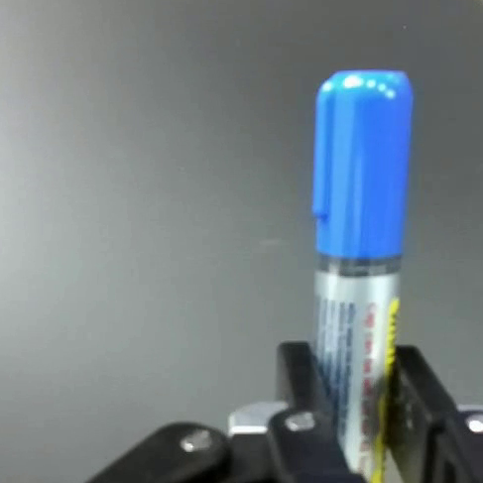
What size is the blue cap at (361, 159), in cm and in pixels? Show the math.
Physical size ~ 3.6 cm
Edge pixels: (357, 257), (365, 70)
Size in pixels = sqrt((365 - 357)**2 + (257 - 70)**2) = 187 px
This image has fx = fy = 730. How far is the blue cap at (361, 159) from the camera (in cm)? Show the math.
Depth = focal length * physical size / size in pixels = 730 * 3.6 / 187 = 14.1 cm
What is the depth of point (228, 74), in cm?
35.8
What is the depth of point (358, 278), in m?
0.148
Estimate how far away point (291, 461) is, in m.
0.114
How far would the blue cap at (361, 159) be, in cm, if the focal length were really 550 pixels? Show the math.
Depth = focal length * physical size / size in pixels = 550 * 3.6 / 187 = 10.6 cm
